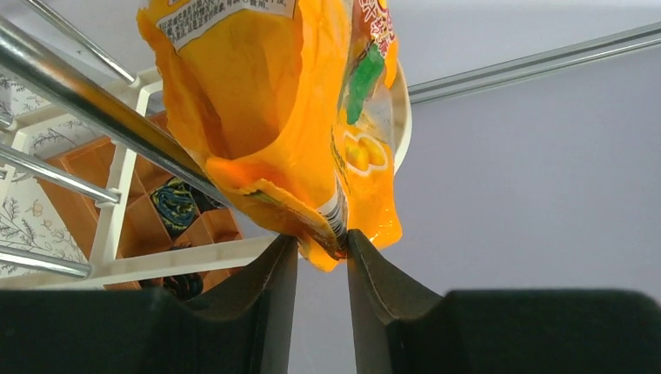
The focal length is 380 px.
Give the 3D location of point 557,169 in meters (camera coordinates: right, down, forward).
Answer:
(0.382, -0.030, 0.628)

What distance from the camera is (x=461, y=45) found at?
1.978ft

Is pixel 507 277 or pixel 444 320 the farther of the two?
pixel 507 277

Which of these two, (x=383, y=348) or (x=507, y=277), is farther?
(x=507, y=277)

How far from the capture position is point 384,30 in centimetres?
18.4

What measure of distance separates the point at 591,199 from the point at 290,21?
2.217 feet

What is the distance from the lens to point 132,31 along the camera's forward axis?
1.529 ft

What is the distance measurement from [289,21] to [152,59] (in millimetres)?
529

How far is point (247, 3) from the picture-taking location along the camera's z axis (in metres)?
0.085

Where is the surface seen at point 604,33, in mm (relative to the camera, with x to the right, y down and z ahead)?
(447, -251, 605)

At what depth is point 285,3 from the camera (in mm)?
86

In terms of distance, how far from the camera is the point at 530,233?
624mm

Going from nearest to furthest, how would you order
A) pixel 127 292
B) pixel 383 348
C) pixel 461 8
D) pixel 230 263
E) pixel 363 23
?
pixel 127 292 < pixel 383 348 < pixel 363 23 < pixel 230 263 < pixel 461 8

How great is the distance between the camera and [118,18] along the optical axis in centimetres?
44.1

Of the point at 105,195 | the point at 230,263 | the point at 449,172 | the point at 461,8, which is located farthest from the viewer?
the point at 449,172

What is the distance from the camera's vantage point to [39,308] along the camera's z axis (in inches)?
1.28

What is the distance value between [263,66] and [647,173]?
0.715 m

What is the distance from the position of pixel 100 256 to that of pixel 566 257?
2.104 feet

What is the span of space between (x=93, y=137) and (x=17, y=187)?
0.099 metres

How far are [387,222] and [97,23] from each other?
0.469 m

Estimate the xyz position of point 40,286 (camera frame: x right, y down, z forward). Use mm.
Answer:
(-205, 71, 261)

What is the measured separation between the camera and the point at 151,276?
0.249 meters

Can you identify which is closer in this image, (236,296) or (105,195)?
(236,296)
